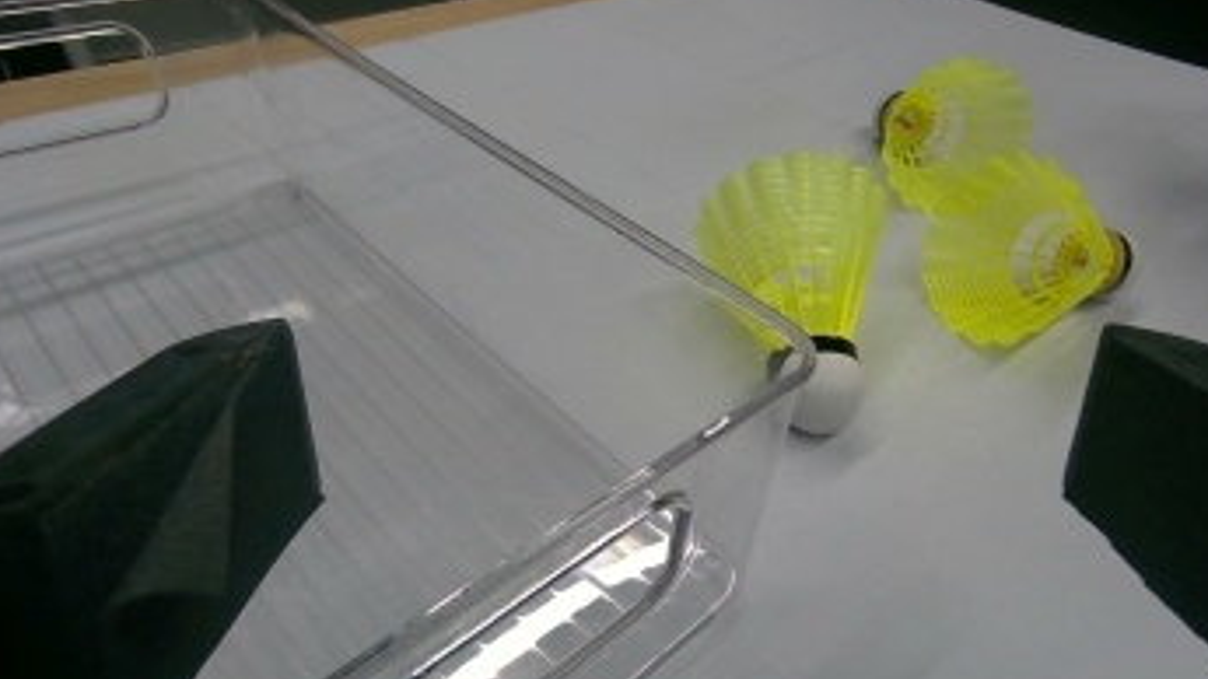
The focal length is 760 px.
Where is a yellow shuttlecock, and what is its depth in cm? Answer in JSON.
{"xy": [1024, 253], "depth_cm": 26.7}
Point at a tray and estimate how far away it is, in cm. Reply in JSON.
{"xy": [218, 180], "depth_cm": 30.4}
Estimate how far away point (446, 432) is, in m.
0.22
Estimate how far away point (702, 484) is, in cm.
13.1
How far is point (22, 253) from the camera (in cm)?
26.5
